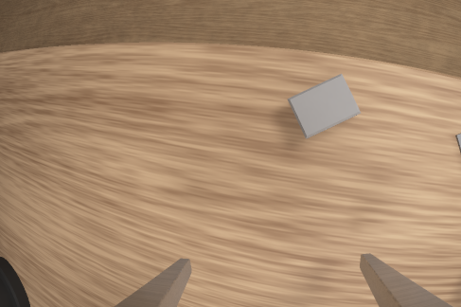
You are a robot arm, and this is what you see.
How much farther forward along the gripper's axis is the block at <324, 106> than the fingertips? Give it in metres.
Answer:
0.02 m
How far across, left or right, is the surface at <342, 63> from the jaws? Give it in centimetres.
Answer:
right 4 cm
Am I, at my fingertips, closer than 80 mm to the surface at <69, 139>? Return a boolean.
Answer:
false
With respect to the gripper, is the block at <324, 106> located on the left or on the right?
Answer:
right
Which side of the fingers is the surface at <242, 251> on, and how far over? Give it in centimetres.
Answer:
left 2 cm
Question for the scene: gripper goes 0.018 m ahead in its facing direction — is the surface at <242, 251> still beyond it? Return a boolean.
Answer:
true
